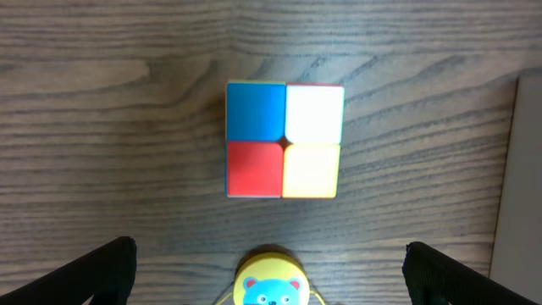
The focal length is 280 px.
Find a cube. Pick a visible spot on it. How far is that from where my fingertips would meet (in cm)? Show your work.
Where the fingertips would meet: at (269, 250), depth: about 9.5 cm
Cube: at (283, 115), depth: about 11.5 cm
Forward = object depth - fingertip depth = 11.5 - 9.5 = 2.0 cm
Right of the fingertips: about 0.6 cm
Down from the fingertips: about -5.0 cm
Total distance = sqrt(forward^2 + right^2 + down^2) = sqrt(2.0^2 + 0.6^2 + (-5.0)^2) = 5.4 cm
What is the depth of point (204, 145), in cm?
16.7
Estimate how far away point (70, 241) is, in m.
0.174
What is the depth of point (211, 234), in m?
0.179
